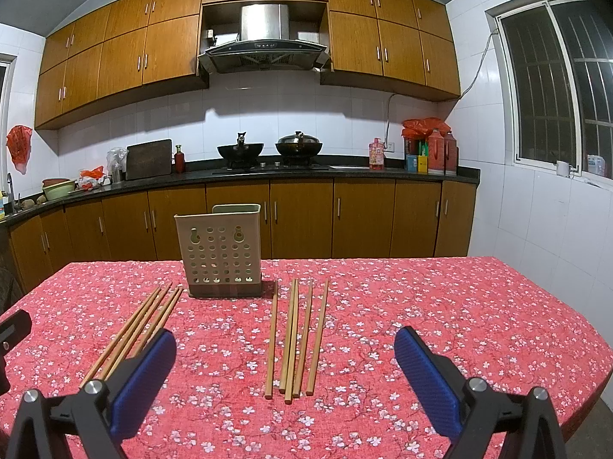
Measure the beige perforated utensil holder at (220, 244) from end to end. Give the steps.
Actual size ≈ 15.7 cm
Edge pixels: (217, 205), (218, 297)
Apparent size = √((218 − 217)² + (297 − 205)²) = 92 px
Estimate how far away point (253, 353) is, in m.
0.305
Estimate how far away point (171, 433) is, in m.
0.186
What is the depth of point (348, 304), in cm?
40.9
